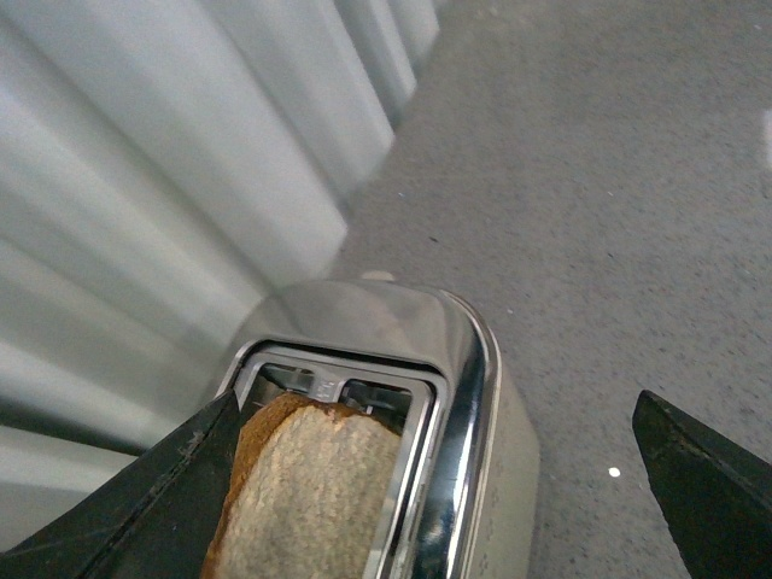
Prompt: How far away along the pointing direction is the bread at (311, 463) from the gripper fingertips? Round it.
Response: 7 centimeters

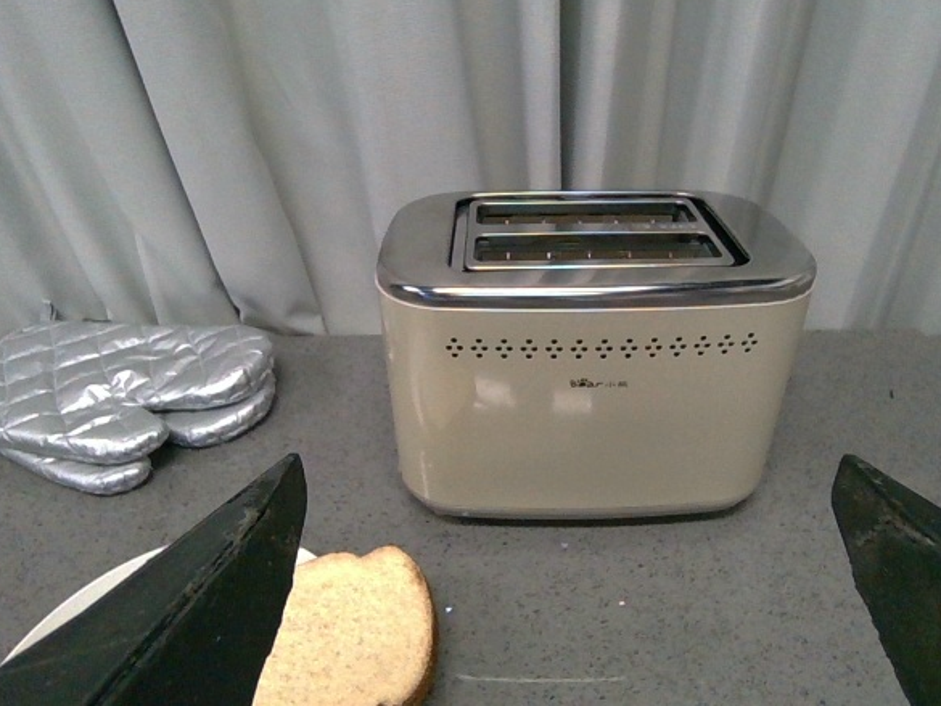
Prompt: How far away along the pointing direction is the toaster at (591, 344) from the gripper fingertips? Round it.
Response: 22 centimeters

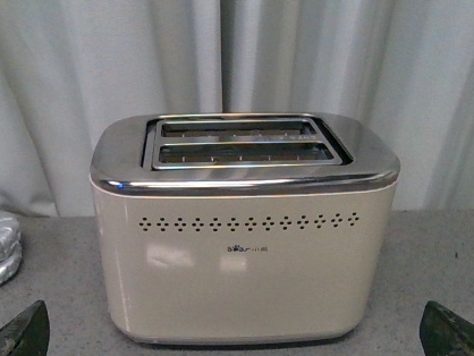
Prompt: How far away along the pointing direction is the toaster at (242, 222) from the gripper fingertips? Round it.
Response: 22 centimeters

